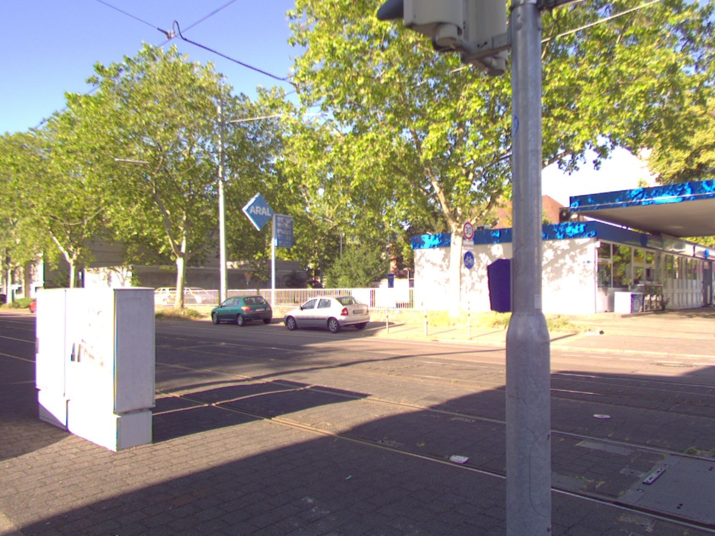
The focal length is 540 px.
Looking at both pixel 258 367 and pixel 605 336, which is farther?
pixel 605 336

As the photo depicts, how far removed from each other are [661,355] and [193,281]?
4328cm

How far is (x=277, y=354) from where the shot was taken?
1195 cm

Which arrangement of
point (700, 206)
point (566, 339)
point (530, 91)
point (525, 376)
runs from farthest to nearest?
point (700, 206) > point (566, 339) > point (525, 376) > point (530, 91)

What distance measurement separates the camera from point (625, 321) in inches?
776

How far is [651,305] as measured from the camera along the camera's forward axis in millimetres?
24580

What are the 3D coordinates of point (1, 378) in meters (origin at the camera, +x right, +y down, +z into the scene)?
(-5.78, 1.75, 9.07)

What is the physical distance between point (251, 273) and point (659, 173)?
3972cm

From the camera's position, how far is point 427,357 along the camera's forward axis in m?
11.5

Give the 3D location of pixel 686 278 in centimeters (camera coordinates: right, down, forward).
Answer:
(2104, 66, 3376)

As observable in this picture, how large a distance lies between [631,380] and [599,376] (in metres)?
0.46

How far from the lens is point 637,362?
1127 centimetres

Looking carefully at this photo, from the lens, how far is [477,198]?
2015 cm

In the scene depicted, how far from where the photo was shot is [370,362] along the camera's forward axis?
10312 mm

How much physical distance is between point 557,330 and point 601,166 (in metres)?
6.81

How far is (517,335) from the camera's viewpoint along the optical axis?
57.7 feet

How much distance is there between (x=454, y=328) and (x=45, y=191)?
31304 mm

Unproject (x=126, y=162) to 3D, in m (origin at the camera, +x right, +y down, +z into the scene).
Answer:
(-11.23, -4.97, 27.19)

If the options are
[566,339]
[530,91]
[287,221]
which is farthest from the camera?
[287,221]

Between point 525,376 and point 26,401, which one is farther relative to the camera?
point 525,376

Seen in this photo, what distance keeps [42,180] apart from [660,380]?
4261 centimetres

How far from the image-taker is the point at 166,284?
48.2m

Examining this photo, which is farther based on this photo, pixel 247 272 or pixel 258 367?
pixel 247 272
